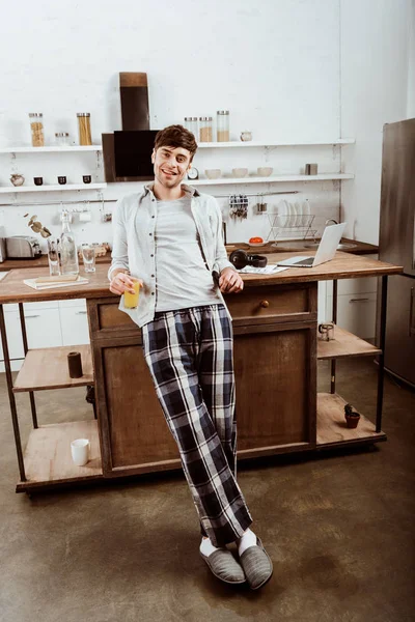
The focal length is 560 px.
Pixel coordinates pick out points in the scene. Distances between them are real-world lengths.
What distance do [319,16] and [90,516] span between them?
458 centimetres

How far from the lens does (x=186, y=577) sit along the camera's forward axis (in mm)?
2166

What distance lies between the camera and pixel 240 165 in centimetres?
518

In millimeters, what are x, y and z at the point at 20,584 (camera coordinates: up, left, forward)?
(-1050, 719, 2156)

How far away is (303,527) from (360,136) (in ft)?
12.2

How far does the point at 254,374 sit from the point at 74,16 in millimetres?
3575

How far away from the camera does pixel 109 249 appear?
4.92m

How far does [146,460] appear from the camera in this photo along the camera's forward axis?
9.12 ft

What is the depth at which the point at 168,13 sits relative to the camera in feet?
15.6

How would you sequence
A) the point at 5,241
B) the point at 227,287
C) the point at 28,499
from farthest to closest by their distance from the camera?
the point at 5,241 → the point at 28,499 → the point at 227,287

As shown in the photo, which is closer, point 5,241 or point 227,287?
point 227,287

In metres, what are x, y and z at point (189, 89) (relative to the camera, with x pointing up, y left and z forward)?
(1.95, 0.16, 4.94)

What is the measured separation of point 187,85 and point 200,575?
4.09 m

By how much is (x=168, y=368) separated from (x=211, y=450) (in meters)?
0.35

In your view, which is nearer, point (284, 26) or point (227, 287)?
point (227, 287)

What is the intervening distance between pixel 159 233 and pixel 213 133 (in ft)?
10.1

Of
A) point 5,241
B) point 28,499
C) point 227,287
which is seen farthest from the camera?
point 5,241

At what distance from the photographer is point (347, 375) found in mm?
4270

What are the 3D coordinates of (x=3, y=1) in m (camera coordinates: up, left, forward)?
(2.49, 1.64, 4.52)

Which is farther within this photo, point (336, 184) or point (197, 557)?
point (336, 184)

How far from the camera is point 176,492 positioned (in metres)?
2.76

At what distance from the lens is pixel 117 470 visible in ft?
9.02

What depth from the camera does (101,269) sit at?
3008mm
